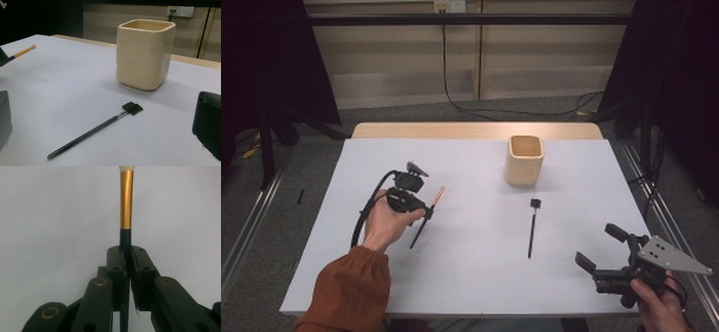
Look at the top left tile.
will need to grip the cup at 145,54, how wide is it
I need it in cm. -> 9.6 cm
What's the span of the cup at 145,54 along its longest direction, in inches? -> 5.3 in
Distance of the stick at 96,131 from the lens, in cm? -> 25.9 cm
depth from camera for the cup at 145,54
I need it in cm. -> 30.4 cm
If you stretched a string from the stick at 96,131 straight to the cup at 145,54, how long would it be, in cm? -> 14.7 cm
